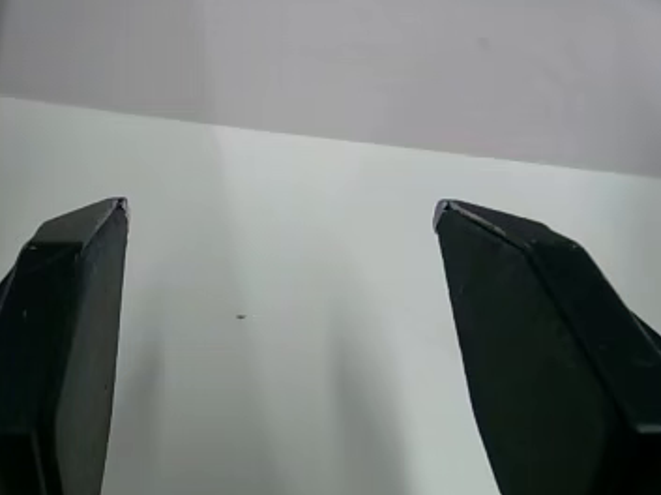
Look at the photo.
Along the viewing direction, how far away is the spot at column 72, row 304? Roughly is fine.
Around 3 in
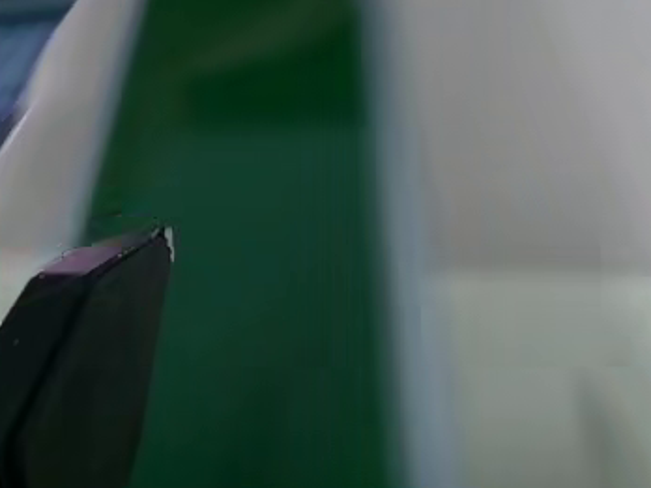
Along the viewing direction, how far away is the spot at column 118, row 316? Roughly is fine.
Around 3 in
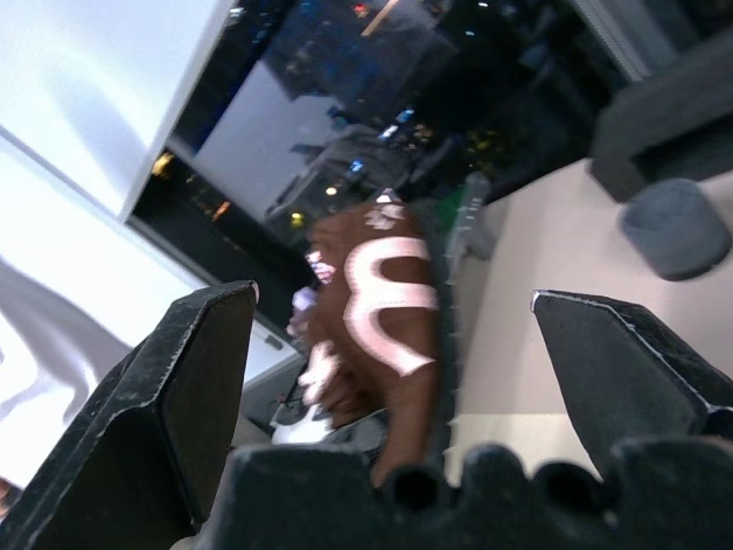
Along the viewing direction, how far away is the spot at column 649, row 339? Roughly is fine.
Around 3 in
